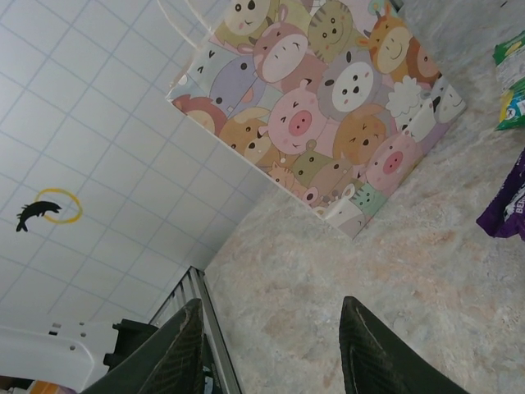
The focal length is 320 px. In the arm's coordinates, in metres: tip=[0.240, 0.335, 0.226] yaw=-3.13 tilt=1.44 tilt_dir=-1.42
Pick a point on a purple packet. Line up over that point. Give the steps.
Purple packet: at (502, 221)
Going straight down, the gripper lands: below the image
Error right in the image ~ 0.065 m
Error up in the image ~ 0.130 m
Image right, in the arm's axes = (cos(yaw), sin(yaw)) = (cos(-3.13), sin(-3.13)) = (-1.000, -0.012)
Image up, in the arm's axes = (-sin(yaw), cos(yaw)) = (0.012, -1.000)
Move = error right * image right + error up * image up = 0.065 * (-1.000, -0.012) + 0.130 * (0.012, -1.000) = (-0.063, -0.131) m
Goal = tip + move = (0.240, 0.335) + (-0.063, -0.131) = (0.177, 0.204) m
Distance to move = sqrt((-0.063)**2 + (-0.131)**2) = 0.145 m
Lined up to begin with (within 0.02 m)? 0.145 >= 0.02, so no
